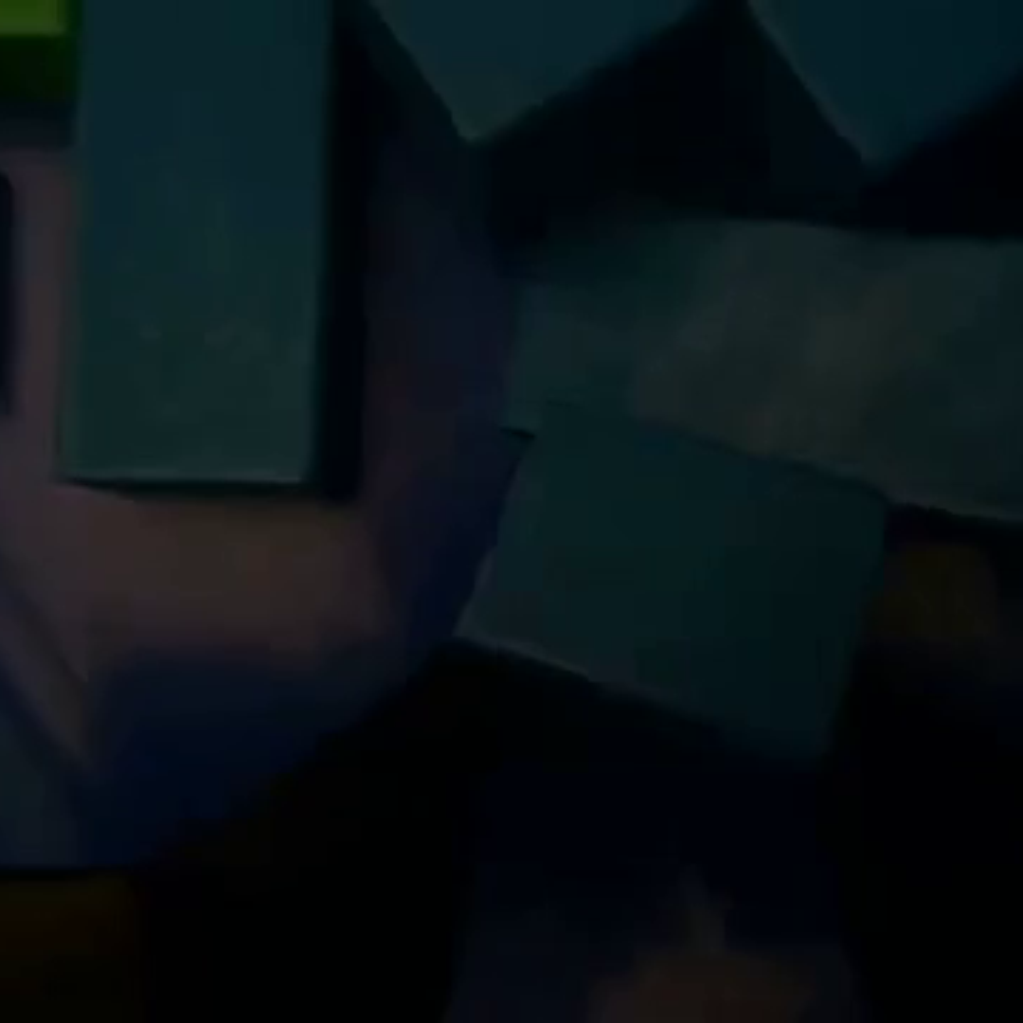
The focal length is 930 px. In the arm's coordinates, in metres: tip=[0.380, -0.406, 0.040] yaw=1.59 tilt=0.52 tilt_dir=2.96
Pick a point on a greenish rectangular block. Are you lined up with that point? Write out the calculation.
Greenish rectangular block: at (677, 578)
Spot straight below the gripper: (636, 671)
Gap right in the image ~ -0.002 m
Gap up in the image ~ 0.009 m
Image right, in the arm's axes = (cos(yaw), sin(yaw)) = (cos(1.59), sin(1.59)) = (-0.019, 1.000)
Image up, in the arm's axes = (-sin(yaw), cos(yaw)) = (-1.000, -0.019)
Move = gap right * image right + gap up * image up = -0.002 * (-0.019, 1.000) + 0.009 * (-1.000, -0.019) = (-0.009, -0.002) m
Goal = tip + move = (0.380, -0.406) + (-0.009, -0.002) = (0.371, -0.408) m
Distance to move = sqrt((-0.009)**2 + (-0.002)**2) = 0.009 m
Lined up (within 0.02 m)? 0.009 < 0.02, so yes
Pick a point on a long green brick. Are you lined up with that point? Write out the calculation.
Long green brick: at (197, 353)
Spot straight below the gripper: (636, 671)
Gap right in the image ~ -0.047 m
Gap up in the image ~ 0.032 m
Image right, in the arm's axes = (cos(yaw), sin(yaw)) = (cos(1.59), sin(1.59)) = (-0.019, 1.000)
Image up, in the arm's axes = (-sin(yaw), cos(yaw)) = (-1.000, -0.019)
Move = gap right * image right + gap up * image up = -0.047 * (-0.019, 1.000) + 0.032 * (-1.000, -0.019) = (-0.031, -0.048) m
Goal = tip + move = (0.380, -0.406) + (-0.031, -0.048) = (0.349, -0.454) m
Distance to move = sqrt((-0.031)**2 + (-0.048)**2) = 0.057 m
Lined up (within 0.02 m)? 0.057 >= 0.02, so no
